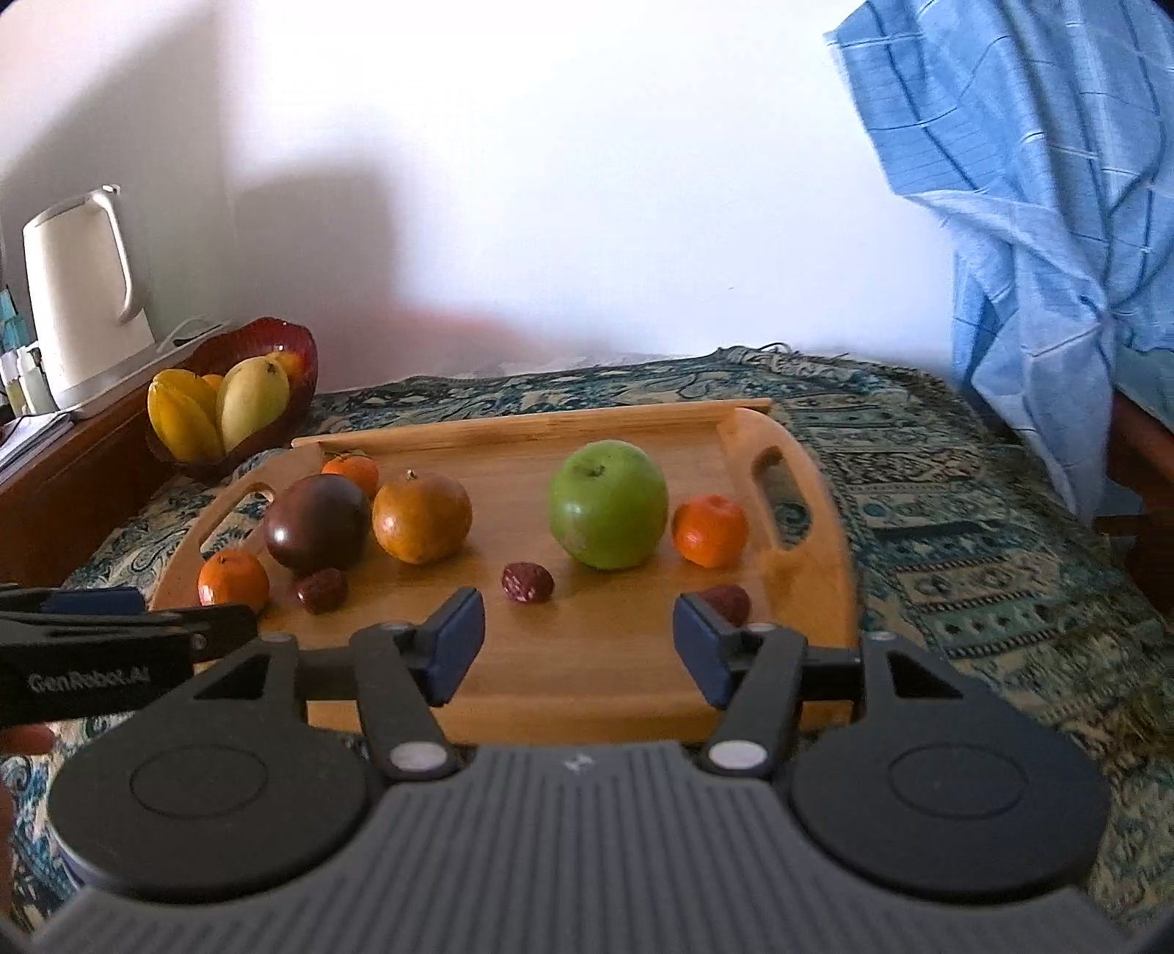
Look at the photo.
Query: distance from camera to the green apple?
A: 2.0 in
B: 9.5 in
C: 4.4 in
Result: B: 9.5 in
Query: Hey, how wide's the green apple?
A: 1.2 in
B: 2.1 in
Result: B: 2.1 in
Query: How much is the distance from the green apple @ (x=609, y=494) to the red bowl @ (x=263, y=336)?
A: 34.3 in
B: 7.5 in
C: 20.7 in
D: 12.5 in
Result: C: 20.7 in
